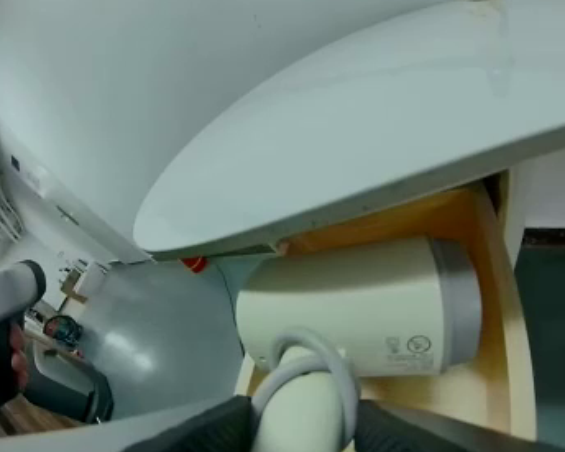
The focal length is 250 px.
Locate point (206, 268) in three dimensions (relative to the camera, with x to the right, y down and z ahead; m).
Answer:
(-0.571, 0.305, 1.794)

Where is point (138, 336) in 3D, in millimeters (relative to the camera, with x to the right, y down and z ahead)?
(-1186, 842, 1739)

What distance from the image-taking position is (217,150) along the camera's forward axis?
221 millimetres

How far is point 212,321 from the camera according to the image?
1.407 metres

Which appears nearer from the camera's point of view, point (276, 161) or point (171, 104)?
point (276, 161)

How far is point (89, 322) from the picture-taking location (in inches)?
101.36

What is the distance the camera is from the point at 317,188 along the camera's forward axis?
0.077 metres

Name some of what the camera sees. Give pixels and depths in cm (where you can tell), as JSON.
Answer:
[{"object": "dryer", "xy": [360, 311]}, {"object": "open drawer", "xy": [521, 360], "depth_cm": 9.2}]

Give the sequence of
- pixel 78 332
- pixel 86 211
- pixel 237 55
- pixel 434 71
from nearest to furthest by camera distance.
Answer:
pixel 434 71, pixel 237 55, pixel 86 211, pixel 78 332

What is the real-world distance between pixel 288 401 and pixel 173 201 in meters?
0.158

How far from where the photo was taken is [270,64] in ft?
2.166

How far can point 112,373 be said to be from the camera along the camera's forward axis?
62.86 inches

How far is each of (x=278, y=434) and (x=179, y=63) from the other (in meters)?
0.970

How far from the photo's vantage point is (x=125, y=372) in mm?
1524

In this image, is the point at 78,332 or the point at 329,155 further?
the point at 78,332

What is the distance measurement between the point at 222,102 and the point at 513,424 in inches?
37.75

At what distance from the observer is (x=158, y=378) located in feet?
4.318

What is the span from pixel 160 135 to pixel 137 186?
1.748 feet
